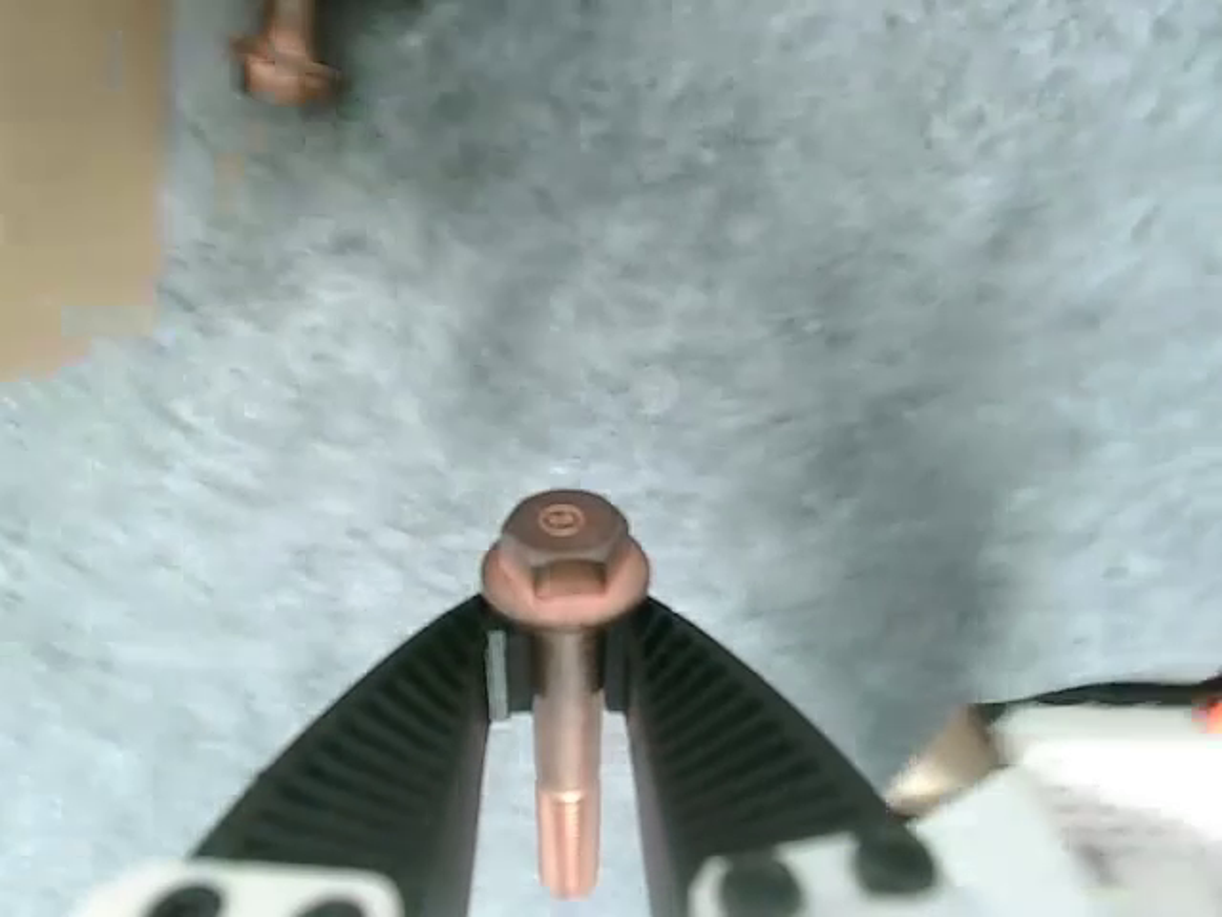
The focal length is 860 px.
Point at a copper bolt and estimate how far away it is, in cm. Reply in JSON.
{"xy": [277, 58], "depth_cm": 15.1}
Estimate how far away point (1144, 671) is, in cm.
22.7
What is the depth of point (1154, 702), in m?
0.23
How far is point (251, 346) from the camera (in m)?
0.19
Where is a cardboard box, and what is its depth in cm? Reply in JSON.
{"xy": [83, 65], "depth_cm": 13.8}
